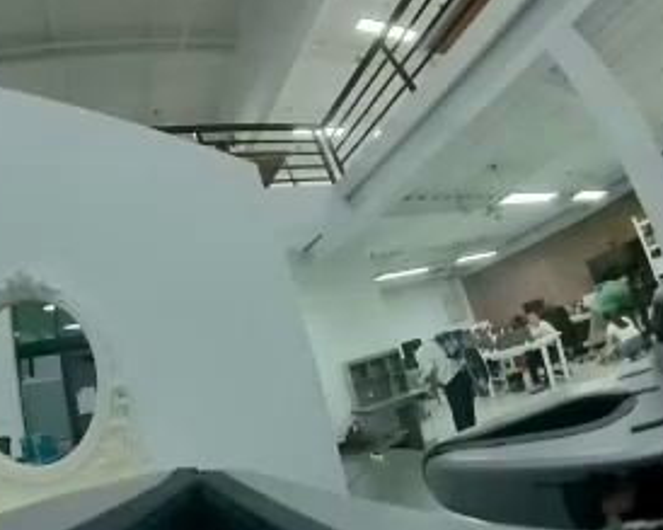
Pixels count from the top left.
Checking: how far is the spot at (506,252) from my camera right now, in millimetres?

around 6296 millimetres

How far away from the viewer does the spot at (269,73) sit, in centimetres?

around 489.5 centimetres

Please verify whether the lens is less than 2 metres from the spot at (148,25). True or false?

false

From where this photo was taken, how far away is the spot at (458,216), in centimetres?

around 511.0 centimetres

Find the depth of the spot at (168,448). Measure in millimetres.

around 983 millimetres

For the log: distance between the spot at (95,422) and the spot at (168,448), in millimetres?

around 250 millimetres

